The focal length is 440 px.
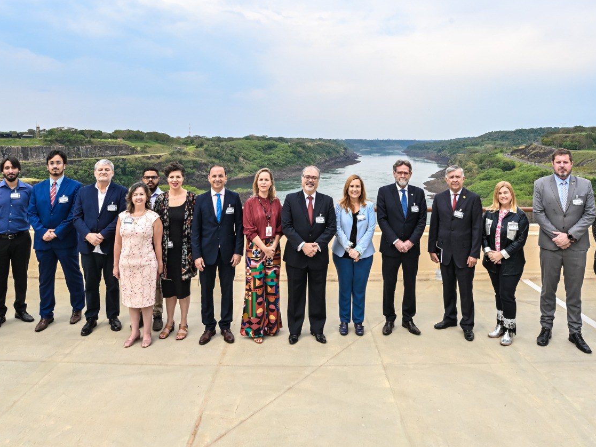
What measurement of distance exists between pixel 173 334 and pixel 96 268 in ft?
3.10

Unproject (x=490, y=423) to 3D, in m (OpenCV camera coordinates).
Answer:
(1.16, 1.21, 2.58)

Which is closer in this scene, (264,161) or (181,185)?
(181,185)

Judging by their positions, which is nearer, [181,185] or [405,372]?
[405,372]

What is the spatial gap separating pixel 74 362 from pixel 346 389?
82.9 inches

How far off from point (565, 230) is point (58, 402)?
4.06m

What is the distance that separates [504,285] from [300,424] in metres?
2.24

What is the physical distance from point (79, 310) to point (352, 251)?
8.93 feet

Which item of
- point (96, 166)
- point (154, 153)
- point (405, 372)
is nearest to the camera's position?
point (405, 372)

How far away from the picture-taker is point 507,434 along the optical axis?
248cm

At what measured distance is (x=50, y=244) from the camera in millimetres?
4172

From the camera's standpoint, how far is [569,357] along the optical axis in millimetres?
3464

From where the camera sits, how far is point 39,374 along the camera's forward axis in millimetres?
3295

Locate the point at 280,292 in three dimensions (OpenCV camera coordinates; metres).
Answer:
(-0.21, 0.86, 5.44)

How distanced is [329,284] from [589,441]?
3.48 metres

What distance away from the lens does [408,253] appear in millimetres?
3989

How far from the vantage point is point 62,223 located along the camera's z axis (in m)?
4.13

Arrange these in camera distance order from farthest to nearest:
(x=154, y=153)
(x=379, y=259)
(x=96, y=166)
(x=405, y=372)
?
(x=154, y=153), (x=379, y=259), (x=96, y=166), (x=405, y=372)

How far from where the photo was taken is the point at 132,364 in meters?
3.42

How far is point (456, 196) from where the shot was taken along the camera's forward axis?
12.8ft

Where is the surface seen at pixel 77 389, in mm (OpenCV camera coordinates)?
(-1500, 1131, 3055)

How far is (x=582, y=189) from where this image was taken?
3.61 m

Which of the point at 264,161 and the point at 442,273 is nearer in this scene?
the point at 442,273
